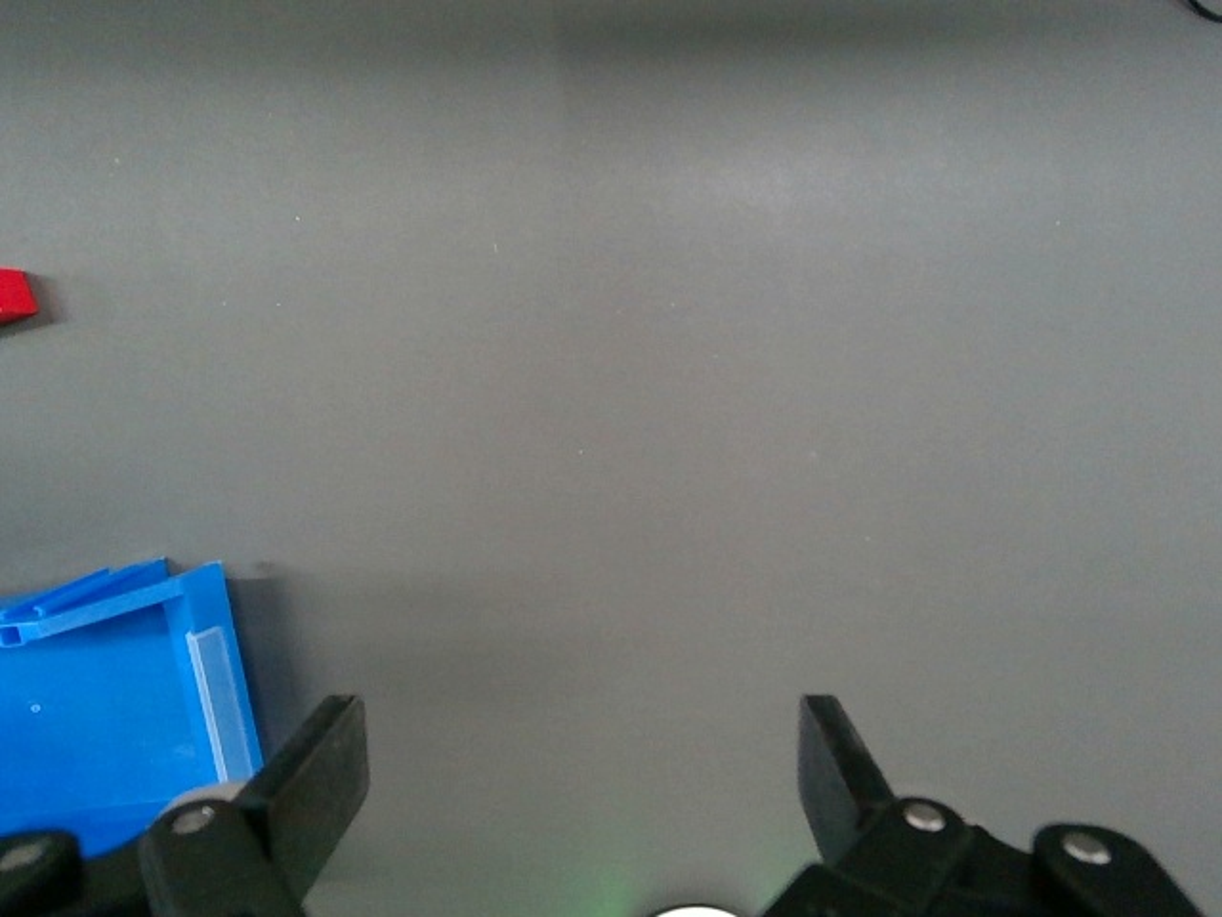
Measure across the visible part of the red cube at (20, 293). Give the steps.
Real span ~ 4.0 cm
Opposite edges: (20, 270), (20, 319)
Span in the image = 319 - 270 = 49 px
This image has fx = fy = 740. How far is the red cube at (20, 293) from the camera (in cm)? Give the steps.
Depth = focal length * real span / span in the image = 740 * 4.0 / 49 = 60.4 cm
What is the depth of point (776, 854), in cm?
65.5
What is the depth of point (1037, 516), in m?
0.609
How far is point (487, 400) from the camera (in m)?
0.601
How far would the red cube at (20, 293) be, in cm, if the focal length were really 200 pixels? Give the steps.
Depth = focal length * real span / span in the image = 200 * 4.0 / 49 = 16.3 cm
